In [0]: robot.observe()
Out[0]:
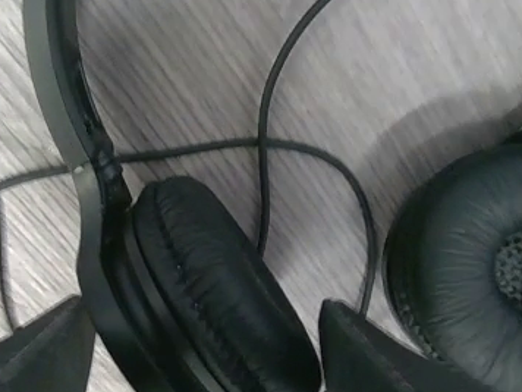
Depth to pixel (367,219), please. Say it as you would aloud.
One hundred eighty-three millimetres
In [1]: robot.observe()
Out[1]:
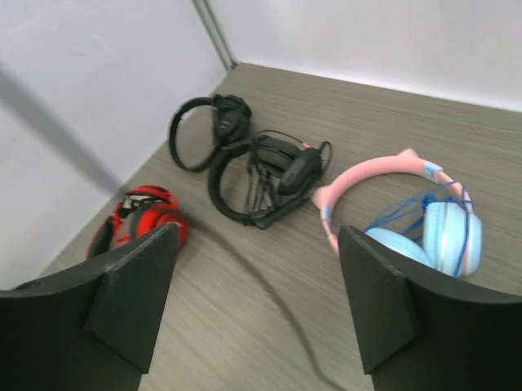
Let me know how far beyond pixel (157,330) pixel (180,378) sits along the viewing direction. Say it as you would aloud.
Two hundred eighty-eight millimetres
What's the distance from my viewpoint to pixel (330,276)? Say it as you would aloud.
Four hundred twenty-four millimetres
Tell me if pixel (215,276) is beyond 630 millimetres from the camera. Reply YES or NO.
NO
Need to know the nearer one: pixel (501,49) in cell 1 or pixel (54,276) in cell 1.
Pixel (54,276) in cell 1
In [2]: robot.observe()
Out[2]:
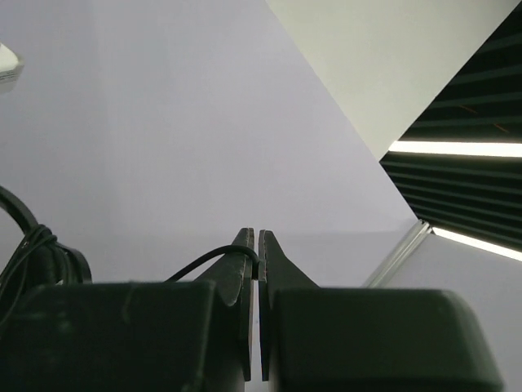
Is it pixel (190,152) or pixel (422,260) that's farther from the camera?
Pixel (422,260)
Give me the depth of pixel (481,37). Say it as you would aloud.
Nine hundred seventy-five millimetres
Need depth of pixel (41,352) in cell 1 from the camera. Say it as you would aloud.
Sixty-three millimetres
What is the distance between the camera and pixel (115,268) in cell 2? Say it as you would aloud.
Six hundred twenty-seven millimetres
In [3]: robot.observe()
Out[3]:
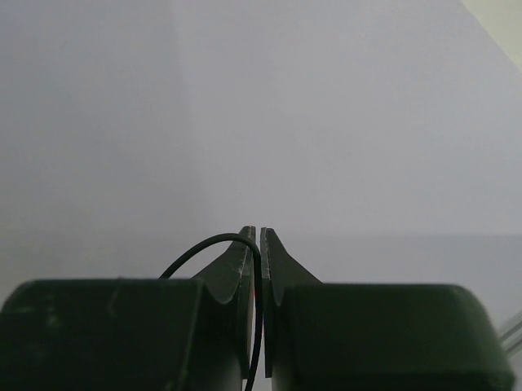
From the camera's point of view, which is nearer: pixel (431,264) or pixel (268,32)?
Pixel (268,32)
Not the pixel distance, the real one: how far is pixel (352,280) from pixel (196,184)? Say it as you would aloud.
Three hundred thirty-seven millimetres
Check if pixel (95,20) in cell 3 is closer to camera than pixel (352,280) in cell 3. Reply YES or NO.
YES
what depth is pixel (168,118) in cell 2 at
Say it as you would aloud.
Six hundred twenty-two millimetres
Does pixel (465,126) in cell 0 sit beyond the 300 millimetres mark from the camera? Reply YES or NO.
NO
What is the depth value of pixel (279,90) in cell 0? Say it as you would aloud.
One hundred sixty-seven millimetres
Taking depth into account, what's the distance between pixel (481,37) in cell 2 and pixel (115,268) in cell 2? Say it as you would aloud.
One thousand two hundred seven millimetres
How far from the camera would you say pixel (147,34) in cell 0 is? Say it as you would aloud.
One hundred fifty-six millimetres
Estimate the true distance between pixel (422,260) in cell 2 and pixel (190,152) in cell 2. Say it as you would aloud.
Six hundred thirty-four millimetres
